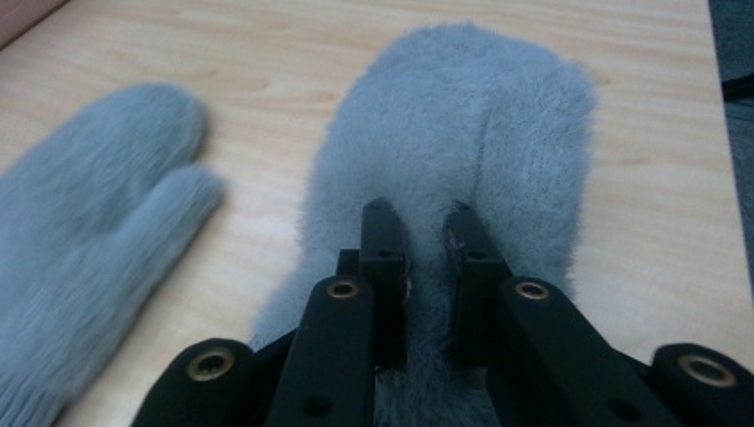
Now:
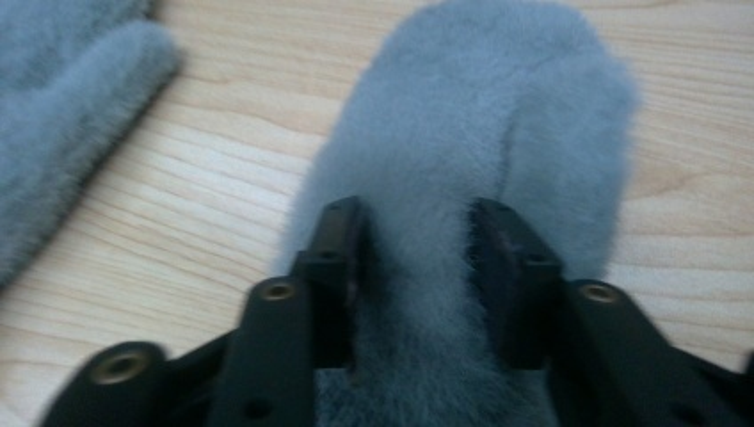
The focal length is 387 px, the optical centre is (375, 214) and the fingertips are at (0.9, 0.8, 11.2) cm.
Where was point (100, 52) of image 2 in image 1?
[162, 197]
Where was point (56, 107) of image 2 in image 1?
[125, 251]
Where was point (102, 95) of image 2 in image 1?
[160, 239]
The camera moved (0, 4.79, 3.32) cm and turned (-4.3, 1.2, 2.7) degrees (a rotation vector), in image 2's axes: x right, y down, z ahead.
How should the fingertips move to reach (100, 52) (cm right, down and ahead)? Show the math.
Same point in image 1: (162, 197)
Lens distortion: small
Corrected for the turn = (162, 197) rotated by (4.3, -1.2, -2.7) degrees = (149, 178)
Parallax in y = 178 - 52 = 126 px
Pixels from centre = 178 - 214 = -36 px
Depth = (focal length * move down - pixels from centre * move ahead) / parallax = (387 * 4.79 - (-36) * 3.32) / 126 = (1853.73 - (-119.52)) / 126 = 1973.25 / 126 = 15.7 cm
Right of the camera = (x - centre x) * depth / focal length = (100 - 375) * 15.7 / 387 = -11.2 cm
Down from the camera = (y - centre y) * depth / focal length = (52 - 214) * 15.7 / 387 = -6.6 cm
Offset = (right, down, depth) - fingertips = (-11.2, -6.6, 15.7) - (0.9, 0.8, 11.2) = (-12.1, -7.4, 4.5) cm
Between the fingers? no
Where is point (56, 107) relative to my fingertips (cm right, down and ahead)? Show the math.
Same point in image 1: (125, 251)
Lens distortion: small
Corrected for the turn = (125, 251) rotated by (4.3, -1.2, -2.7) degrees = (116, 234)
Parallax in y = 234 - 107 = 127 px
Pixels from centre = 234 - 214 = 20 px
Depth = (focal length * move down - pixels from centre * move ahead) / parallax = (387 * 4.79 - 20 * 3.32) / 127 = (1853.73 - 66.4) / 127 = 1787.33 / 127 = 14.1 cm
Right of the camera ~ -11.8 cm
Down from the camera ~ -3.9 cm
Offset = (right, down, depth) - fingertips = (-11.8, -3.9, 14.1) - (0.9, 0.8, 11.2) = (-12.7, -4.7, 2.9) cm
Between the fingers? no
